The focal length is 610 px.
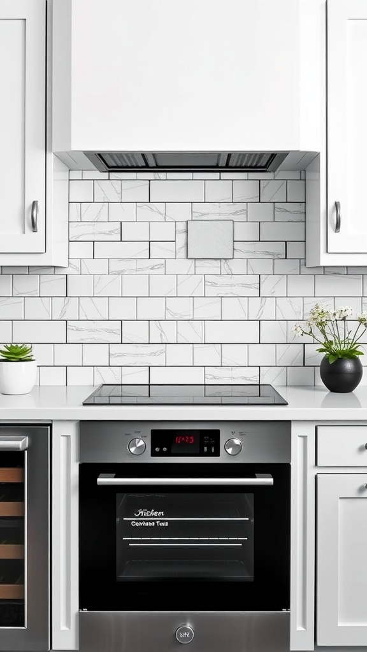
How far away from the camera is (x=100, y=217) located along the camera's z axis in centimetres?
262

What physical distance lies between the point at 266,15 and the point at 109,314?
51.6 inches

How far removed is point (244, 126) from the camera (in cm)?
219

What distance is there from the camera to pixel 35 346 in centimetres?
264

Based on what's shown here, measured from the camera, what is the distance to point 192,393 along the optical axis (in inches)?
93.5

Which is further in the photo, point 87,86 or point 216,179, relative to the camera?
point 216,179

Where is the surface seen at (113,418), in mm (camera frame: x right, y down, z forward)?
(-234, 308, 2025)

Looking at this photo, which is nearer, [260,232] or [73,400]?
[73,400]

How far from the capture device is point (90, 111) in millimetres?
2189

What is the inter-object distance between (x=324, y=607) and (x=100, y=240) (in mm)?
1658

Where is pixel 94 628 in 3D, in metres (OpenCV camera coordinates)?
(-0.30, 1.02, 2.05)

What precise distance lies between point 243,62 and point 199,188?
577mm

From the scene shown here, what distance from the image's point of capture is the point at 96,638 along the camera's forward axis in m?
2.06

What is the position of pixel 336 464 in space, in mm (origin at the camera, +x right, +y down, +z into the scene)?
(514, 467, 2053)

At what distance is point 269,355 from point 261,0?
1.38m

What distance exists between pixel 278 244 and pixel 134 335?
74 centimetres

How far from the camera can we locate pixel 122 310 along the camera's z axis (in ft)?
8.64

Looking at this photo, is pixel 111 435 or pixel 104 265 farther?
pixel 104 265

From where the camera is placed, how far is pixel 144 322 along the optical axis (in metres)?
2.64

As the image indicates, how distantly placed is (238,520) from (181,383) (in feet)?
2.40

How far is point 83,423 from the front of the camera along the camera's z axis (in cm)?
204
